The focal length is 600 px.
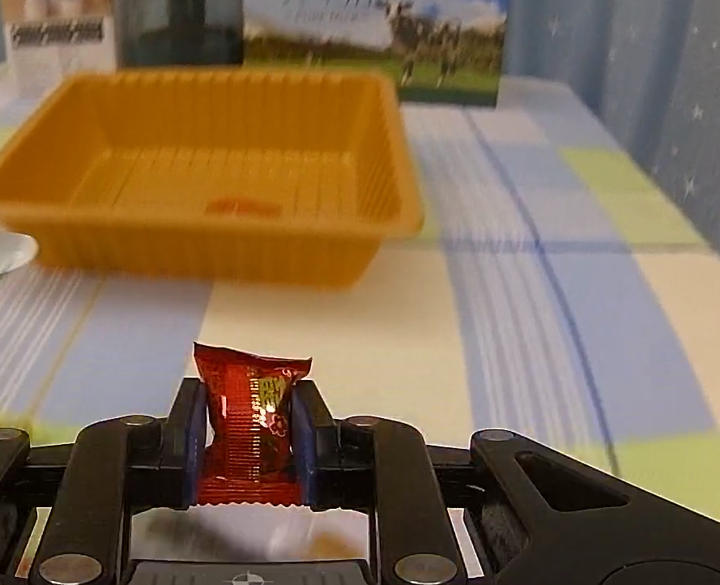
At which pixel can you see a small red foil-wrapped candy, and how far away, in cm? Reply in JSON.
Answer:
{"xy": [249, 431], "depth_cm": 13.1}

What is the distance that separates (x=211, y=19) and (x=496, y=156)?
1.072ft

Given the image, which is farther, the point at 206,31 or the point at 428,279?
the point at 206,31

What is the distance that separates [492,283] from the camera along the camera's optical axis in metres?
0.39

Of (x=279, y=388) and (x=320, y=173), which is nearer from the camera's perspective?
(x=279, y=388)

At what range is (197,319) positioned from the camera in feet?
1.11

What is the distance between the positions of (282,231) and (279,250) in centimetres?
2.6

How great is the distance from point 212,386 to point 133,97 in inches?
15.57

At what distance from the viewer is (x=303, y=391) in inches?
5.07

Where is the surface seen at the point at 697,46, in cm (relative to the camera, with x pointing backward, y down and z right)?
(-69.7, -31.9, 48.4)

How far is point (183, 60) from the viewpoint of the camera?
1.883 feet

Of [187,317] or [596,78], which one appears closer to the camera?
[187,317]

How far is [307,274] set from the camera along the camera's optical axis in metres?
0.36

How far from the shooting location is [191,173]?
1.507ft

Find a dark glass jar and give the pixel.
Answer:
(181,10)

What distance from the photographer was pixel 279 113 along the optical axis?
46.9 cm

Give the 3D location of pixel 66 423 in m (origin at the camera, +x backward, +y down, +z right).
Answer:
(-0.268, 0.067, -0.141)

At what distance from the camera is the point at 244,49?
1.912 feet

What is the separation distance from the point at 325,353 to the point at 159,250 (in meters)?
0.11

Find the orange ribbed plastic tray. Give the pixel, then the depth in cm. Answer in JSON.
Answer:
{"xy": [201, 192], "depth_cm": 43.7}
